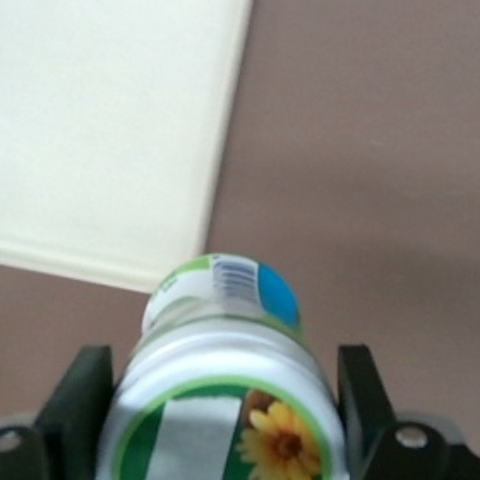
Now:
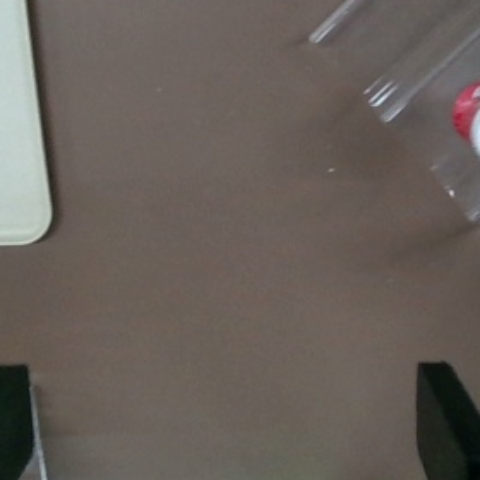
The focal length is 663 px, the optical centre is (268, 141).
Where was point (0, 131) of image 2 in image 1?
[162, 143]
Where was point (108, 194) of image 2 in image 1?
[274, 253]
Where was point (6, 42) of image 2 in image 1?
[205, 34]
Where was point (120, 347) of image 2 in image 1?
hidden
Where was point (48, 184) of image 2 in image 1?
[202, 223]
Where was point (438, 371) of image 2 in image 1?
on the gripper
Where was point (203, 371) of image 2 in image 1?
out of view
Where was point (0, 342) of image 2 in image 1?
hidden
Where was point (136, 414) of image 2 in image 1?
out of view
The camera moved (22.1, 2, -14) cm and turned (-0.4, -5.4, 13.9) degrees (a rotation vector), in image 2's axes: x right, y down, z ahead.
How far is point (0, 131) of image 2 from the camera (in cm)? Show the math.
In image 1: (162, 143)
Lens distortion: small
With the camera's turn undone = (162, 143) rotated by (0.4, 5.4, -13.9) degrees = (228, 156)
Parallax in x = 228 - 0 = 228 px
Pixels from centre = 228 - 268 = -40 px
Depth = (focal length * move right - pixels from centre * move ahead) / parallax = (663 * 22.1 - (-40) * (-14)) / 228 = (14652.3 - 560) / 228 = 14092.3 / 228 = 61.8 cm
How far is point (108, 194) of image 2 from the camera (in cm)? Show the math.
In image 1: (274, 253)
Lens distortion: small
With the camera's turn undone = (274, 253) rotated by (0.4, 5.4, -13.9) degrees = (362, 237)
Parallax in x = 362 - 108 = 254 px
Pixels from centre = 362 - 268 = 94 px
Depth = (focal length * move right - pixels from centre * move ahead) / parallax = (663 * 22.1 - 94 * (-14)) / 254 = (14652.3 - (-1316)) / 254 = 15968.3 / 254 = 62.9 cm
